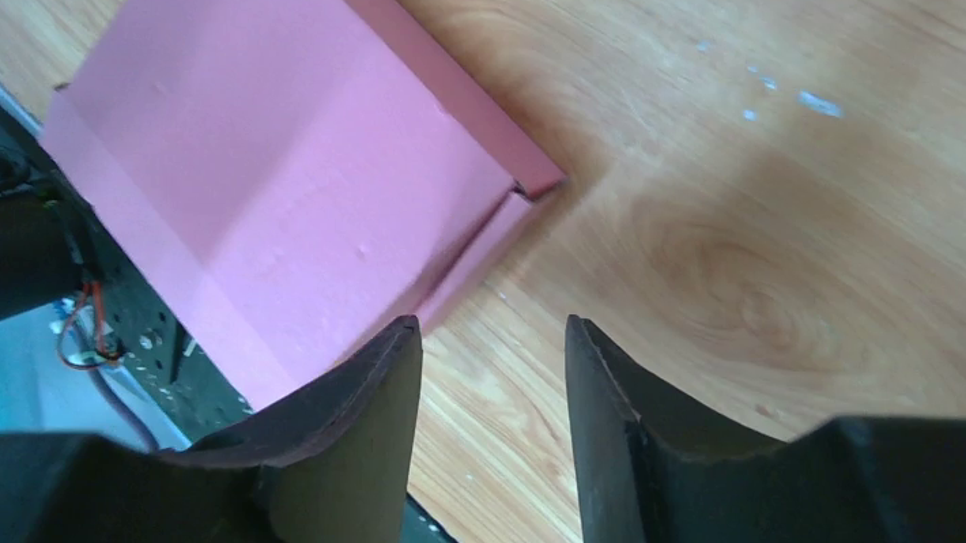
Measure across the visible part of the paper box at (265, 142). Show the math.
Actual size ≈ 13.3 cm
Edges: (128, 1), (437, 319)
Size in pixels = √((437 - 128)² + (319 - 1)²) = 443 px
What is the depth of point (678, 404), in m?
0.087
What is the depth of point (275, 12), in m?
0.152
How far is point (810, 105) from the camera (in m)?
0.119
